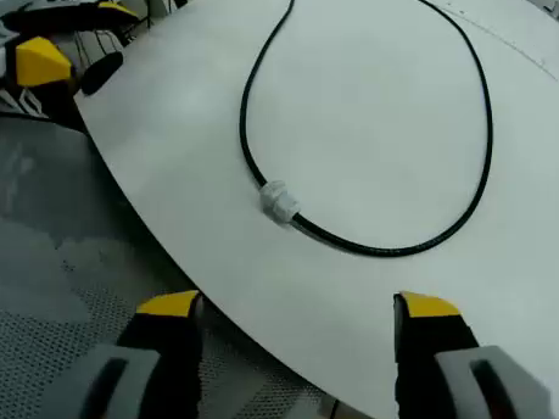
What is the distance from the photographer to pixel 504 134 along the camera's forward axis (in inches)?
7.41

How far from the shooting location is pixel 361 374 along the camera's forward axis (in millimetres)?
150

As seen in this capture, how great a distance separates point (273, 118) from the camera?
0.24m

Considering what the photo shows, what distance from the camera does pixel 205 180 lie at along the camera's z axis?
227 millimetres

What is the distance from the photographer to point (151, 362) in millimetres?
54

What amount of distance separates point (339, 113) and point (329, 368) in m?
0.22

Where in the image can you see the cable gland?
(275,201)

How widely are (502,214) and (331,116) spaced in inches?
7.45

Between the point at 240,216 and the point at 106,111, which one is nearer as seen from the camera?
the point at 240,216

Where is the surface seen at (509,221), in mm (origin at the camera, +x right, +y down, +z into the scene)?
(205, 17, 162)

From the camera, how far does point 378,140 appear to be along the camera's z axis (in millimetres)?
212

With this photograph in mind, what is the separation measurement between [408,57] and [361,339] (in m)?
0.31

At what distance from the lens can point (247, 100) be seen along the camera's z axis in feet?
0.83

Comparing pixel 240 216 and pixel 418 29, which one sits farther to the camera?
pixel 418 29

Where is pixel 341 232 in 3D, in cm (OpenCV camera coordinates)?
(4.7, 1.8, 19.1)

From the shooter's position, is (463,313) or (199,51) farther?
(199,51)

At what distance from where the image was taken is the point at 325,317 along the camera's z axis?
0.17 meters

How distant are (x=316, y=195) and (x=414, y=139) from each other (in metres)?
0.11
